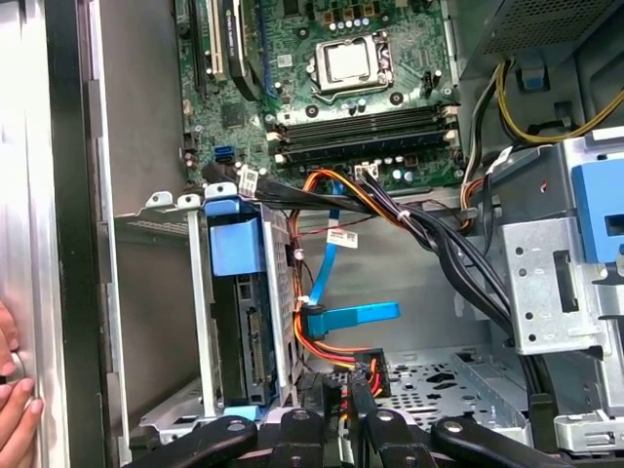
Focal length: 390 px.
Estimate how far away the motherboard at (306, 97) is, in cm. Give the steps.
Real size ≈ 24.6 cm
Endpoints: (183, 97), (457, 97)
Size in the image = 457 − 183 = 274 px
Depth = focal length × real size ÷ size in the image = 390 × 24.6 ÷ 274 = 35.0 cm
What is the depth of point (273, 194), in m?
0.278
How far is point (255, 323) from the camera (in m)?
0.203
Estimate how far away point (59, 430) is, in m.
0.371
